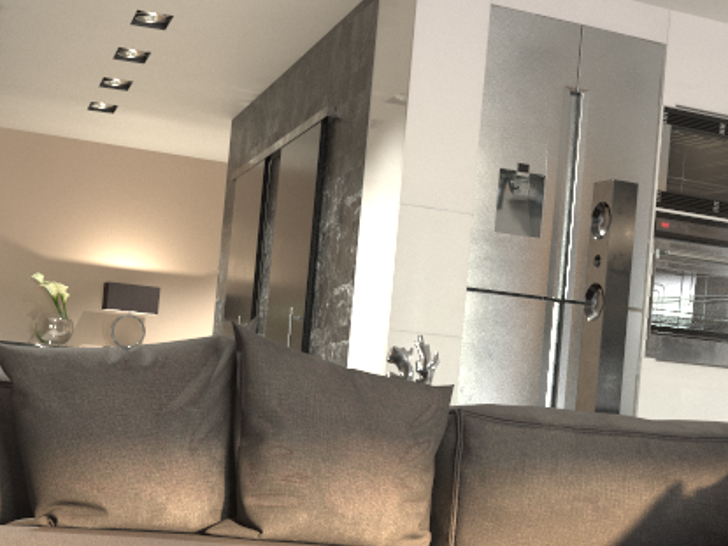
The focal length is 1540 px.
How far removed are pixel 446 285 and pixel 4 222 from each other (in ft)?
22.1

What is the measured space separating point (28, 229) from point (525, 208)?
6609 mm

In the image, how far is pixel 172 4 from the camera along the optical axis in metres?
7.74

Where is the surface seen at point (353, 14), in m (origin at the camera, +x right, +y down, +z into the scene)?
(-0.04, -1.21, 7.40)

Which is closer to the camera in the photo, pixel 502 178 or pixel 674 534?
pixel 674 534

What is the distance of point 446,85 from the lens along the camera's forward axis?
634 centimetres

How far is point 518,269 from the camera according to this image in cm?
644

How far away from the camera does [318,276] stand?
758 centimetres

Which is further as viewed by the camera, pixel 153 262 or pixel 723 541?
pixel 153 262

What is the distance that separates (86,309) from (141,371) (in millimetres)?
9884

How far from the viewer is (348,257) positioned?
6983 millimetres

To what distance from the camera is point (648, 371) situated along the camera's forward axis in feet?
21.9

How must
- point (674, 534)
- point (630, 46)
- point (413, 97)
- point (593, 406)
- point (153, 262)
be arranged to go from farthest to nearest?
point (153, 262) > point (630, 46) > point (413, 97) > point (593, 406) > point (674, 534)

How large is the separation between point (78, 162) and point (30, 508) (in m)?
9.92

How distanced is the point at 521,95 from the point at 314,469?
3998 millimetres

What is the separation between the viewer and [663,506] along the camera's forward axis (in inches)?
121

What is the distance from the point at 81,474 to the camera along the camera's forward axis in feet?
8.79

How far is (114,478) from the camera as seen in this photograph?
2.67m

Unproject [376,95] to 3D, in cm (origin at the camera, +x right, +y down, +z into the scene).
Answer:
(6, -77, 680)

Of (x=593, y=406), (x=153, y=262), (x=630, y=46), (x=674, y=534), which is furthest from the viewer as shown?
(x=153, y=262)

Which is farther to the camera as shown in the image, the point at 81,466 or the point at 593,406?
the point at 593,406

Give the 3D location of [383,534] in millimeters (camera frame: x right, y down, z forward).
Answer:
(35, 467, 2751)

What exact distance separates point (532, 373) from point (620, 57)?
1434mm
